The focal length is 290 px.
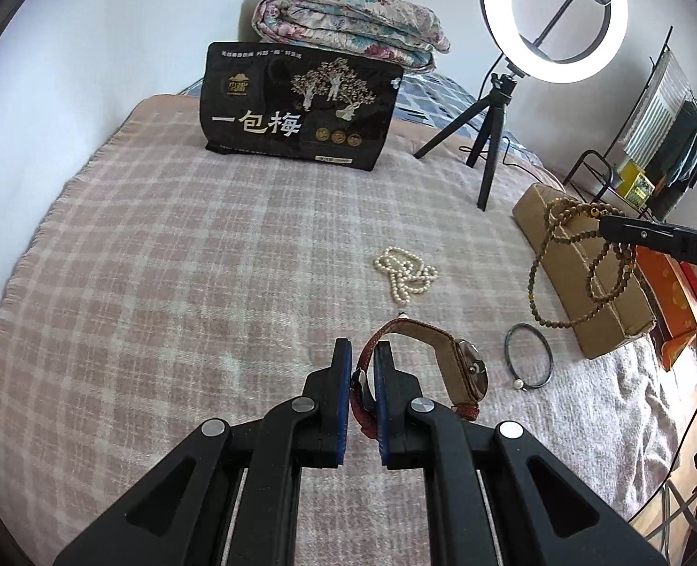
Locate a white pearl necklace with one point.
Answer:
(406, 271)

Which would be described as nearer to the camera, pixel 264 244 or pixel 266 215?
pixel 264 244

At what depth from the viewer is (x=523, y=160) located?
0.576 meters

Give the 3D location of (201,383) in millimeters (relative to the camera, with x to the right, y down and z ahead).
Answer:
(-100, 68, 170)

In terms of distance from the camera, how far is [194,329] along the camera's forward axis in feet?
0.622

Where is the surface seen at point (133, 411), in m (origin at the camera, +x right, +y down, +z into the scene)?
(-0.148, 0.089, 0.142)

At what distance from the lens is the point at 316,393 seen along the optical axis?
0.088 m

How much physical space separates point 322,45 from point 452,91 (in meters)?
0.586

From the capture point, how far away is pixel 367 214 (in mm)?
304

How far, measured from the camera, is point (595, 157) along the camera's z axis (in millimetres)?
1350

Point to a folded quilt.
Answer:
(350, 21)

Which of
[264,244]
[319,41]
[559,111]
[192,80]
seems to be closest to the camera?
[264,244]

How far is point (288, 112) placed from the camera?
0.295 metres

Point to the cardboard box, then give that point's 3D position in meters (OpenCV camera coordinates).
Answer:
[572, 272], at (0.269, -0.011, 0.272)

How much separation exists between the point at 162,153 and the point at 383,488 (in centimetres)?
43.2

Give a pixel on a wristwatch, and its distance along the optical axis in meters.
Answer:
[469,368], 0.121 meters

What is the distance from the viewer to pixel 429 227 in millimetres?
316

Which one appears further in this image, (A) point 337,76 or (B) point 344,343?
(A) point 337,76

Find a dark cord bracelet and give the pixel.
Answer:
[530, 356]

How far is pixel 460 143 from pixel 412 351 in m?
0.481

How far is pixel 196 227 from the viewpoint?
0.242 metres

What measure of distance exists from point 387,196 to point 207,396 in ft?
0.921
